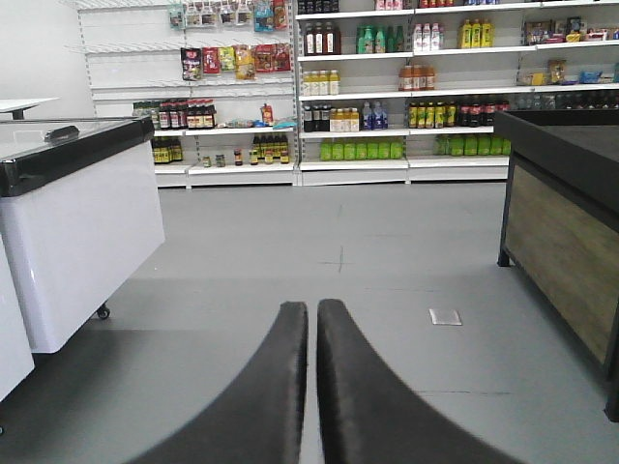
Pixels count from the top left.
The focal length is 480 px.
sensor-to-white chest freezer distance (m):
1.37
the surface at [236, 345] depth estimate (m):
1.79
which nearer the dark wooden display stand or the surface at [79, 218]:
surface at [79, 218]
the surface at [268, 135] distance from viewpoint (m):
4.11
